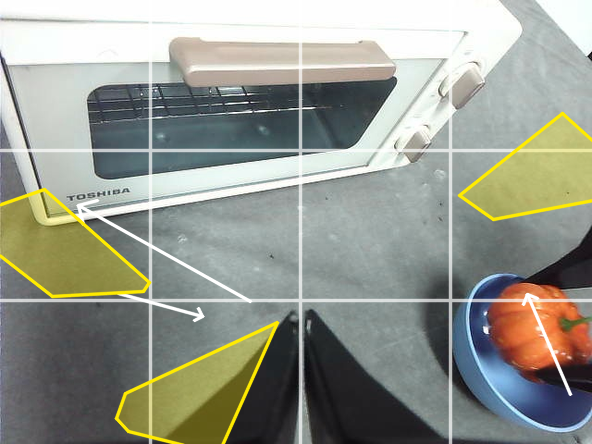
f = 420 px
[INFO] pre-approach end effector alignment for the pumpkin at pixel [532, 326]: 179 mm to the right, 122 mm down
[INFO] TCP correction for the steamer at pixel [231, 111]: 72 mm to the left, 28 mm up
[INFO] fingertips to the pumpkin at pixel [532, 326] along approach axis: 177 mm
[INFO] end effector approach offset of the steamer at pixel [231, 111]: 323 mm
